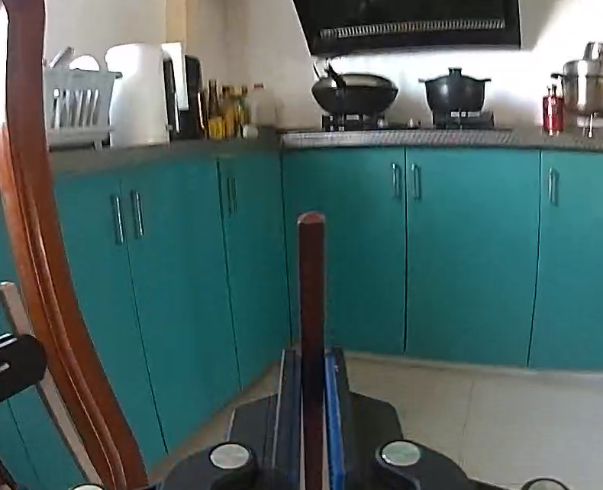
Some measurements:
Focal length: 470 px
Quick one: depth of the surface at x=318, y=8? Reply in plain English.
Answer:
Roughly 5.9 feet from the viewpoint.
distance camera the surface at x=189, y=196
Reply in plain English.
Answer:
The camera is 3.8 feet from the surface at x=189, y=196.
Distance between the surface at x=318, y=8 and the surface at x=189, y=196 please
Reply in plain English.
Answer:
3.7 feet or so.
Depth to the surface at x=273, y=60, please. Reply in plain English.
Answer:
The camera is 6.9 feet from the surface at x=273, y=60.
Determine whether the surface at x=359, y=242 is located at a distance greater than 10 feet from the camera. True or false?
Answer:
False
